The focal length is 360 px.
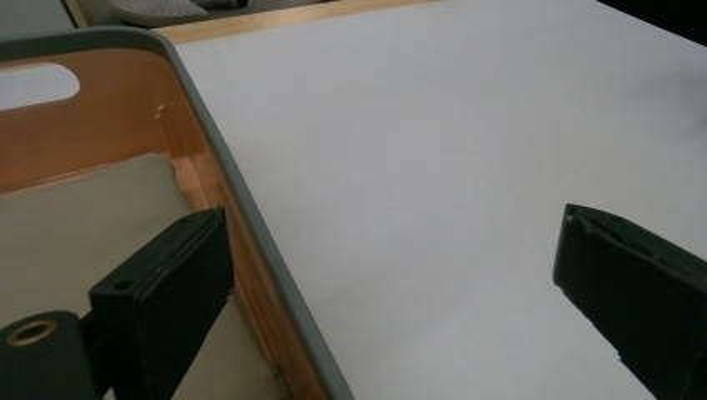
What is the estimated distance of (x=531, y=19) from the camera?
0.48 m

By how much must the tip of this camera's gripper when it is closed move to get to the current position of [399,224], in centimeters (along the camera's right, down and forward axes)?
(2.0, 1.0, 12.4)

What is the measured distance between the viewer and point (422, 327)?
0.627ft

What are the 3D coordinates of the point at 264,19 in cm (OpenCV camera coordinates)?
(-11.6, -23.8, 47.3)

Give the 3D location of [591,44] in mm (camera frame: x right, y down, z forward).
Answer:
(299, -194, 447)

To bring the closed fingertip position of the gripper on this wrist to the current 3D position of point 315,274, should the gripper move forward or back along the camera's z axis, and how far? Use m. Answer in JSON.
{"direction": "forward", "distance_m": 0.095}

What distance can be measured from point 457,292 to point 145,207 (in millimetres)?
175

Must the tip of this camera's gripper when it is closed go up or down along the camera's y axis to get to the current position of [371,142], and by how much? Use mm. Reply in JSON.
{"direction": "up", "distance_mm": 52}

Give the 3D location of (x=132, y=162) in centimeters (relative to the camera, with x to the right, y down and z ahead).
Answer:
(-12.5, -2.1, 20.5)

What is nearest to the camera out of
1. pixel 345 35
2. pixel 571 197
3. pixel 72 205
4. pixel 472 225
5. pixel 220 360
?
pixel 220 360

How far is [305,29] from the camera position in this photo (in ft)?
1.37

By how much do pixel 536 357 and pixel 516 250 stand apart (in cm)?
6.6

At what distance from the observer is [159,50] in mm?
202

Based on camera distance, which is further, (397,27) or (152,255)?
(397,27)

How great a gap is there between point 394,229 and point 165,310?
0.18 m

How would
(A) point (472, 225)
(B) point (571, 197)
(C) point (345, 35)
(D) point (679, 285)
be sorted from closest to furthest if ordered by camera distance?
(D) point (679, 285), (A) point (472, 225), (B) point (571, 197), (C) point (345, 35)

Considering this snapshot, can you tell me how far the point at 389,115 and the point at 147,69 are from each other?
0.18m

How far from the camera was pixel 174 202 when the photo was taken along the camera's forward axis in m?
0.19

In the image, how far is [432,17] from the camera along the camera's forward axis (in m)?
0.46

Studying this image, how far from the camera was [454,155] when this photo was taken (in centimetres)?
28.6

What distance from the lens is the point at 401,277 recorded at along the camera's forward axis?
210mm

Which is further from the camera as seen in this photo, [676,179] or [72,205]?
[676,179]

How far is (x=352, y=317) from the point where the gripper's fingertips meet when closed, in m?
0.10

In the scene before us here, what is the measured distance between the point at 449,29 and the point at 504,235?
12.39 inches

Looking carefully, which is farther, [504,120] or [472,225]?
[504,120]

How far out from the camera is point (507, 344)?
0.617ft

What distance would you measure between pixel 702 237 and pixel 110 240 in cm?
36.5
